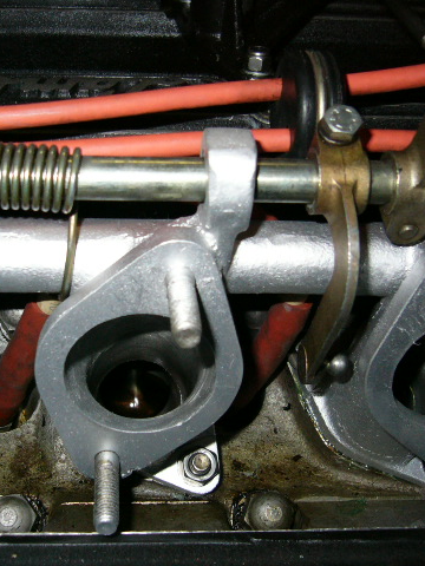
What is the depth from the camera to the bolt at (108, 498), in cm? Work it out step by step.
Edges: (107, 451), (106, 536)
Physical span parallel to the image plane ≈ 2.7 cm
Span in the image = √((107 − 106)² + (536 − 451)²) = 85 px
Focal length ≈ 760 px
Depth = focal length × physical span / span in the image = 760 × 2.7 / 85 = 24.1 cm
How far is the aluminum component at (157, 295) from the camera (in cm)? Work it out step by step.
Edges: (257, 159), (46, 411)
Physical span parallel to the image plane ≈ 10.5 cm
Span in the image = √((257 − 46)² + (411 − 159)²) = 329 px
Depth = focal length × physical span / span in the image = 760 × 10.5 / 329 = 24.3 cm
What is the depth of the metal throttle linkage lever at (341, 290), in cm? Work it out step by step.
Edges: (326, 116), (305, 383)
Physical span parallel to the image plane ≈ 8.7 cm
Span in the image = √((326 − 305)² + (383 − 116)²) = 268 px
Depth = focal length × physical span / span in the image = 760 × 8.7 / 268 = 24.7 cm
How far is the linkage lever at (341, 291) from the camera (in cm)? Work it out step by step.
Edges: (339, 105), (314, 379)
Physical span parallel to the image plane ≈ 8.9 cm
Span in the image = √((339 − 314)² + (379 − 105)²) = 275 px
Depth = focal length × physical span / span in the image = 760 × 8.9 / 275 = 24.6 cm
